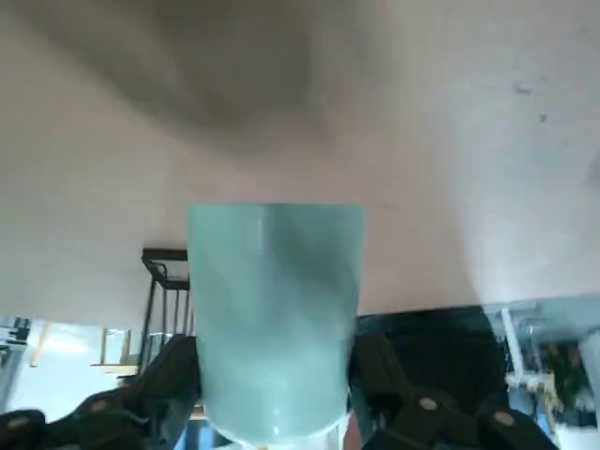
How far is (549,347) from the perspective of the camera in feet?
15.329

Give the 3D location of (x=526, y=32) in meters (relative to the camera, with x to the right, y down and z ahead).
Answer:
(0.105, -0.093, 0.170)

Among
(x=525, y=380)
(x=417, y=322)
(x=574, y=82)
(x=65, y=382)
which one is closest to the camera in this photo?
(x=574, y=82)

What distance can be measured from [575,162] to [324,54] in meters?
0.214

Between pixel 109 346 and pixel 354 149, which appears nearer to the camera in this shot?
pixel 354 149

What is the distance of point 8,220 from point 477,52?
0.409 m

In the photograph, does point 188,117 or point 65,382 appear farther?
point 65,382

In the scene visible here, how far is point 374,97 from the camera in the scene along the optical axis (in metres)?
0.206

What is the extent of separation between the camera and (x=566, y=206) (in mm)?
332

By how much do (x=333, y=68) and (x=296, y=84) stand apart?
22mm

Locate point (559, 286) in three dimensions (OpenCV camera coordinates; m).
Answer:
(0.418, 0.094, 0.586)

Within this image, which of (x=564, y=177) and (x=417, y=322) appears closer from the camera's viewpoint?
(x=564, y=177)

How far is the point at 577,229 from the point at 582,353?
5250mm

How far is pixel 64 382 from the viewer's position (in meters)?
3.167

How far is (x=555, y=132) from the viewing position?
23.6 centimetres

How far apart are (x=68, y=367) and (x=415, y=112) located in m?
3.923

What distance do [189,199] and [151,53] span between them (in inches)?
5.78

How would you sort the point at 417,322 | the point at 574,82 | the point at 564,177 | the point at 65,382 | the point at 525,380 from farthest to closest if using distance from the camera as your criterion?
the point at 525,380
the point at 65,382
the point at 417,322
the point at 564,177
the point at 574,82

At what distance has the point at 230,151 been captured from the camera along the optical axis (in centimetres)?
25.0

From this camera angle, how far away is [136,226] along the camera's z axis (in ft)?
1.169

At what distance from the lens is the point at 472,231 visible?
380 mm

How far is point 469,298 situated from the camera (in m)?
0.648

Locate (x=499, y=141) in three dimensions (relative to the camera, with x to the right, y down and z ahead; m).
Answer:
(0.133, -0.059, 0.243)
